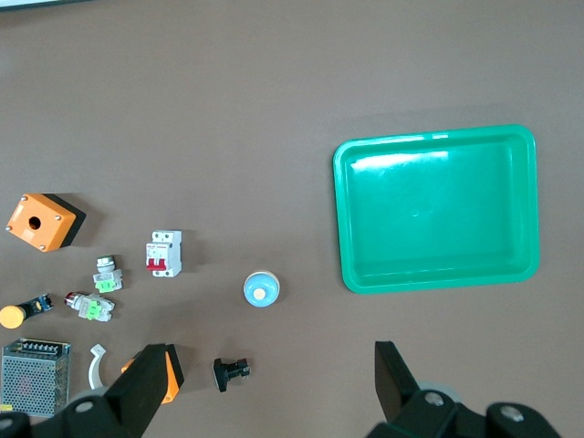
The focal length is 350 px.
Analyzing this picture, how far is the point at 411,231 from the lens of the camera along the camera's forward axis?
621mm

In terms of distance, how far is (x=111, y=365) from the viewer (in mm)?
668

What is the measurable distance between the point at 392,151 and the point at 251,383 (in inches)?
19.57

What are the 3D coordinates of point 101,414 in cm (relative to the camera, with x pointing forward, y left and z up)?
(9.9, 5.5, -5.5)

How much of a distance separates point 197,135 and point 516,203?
1.862 feet

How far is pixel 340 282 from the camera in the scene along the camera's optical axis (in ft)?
2.09

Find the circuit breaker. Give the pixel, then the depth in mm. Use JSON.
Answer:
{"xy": [164, 254], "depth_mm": 578}

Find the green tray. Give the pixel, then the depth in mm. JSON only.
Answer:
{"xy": [344, 220], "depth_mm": 596}

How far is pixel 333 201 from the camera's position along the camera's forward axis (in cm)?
62.3

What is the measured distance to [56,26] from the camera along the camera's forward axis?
61.5 cm

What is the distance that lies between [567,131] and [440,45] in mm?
262

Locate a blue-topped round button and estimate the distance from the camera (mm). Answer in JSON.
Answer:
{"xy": [262, 288], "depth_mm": 605}

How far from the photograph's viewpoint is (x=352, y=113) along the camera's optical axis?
608 mm

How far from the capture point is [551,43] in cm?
58.5

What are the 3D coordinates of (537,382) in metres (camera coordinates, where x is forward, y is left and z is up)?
(0.638, -0.443, -0.296)

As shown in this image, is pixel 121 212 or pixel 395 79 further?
pixel 121 212

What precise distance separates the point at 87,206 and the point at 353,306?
519mm

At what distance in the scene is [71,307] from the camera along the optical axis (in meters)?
0.63

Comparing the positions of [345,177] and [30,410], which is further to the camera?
[30,410]
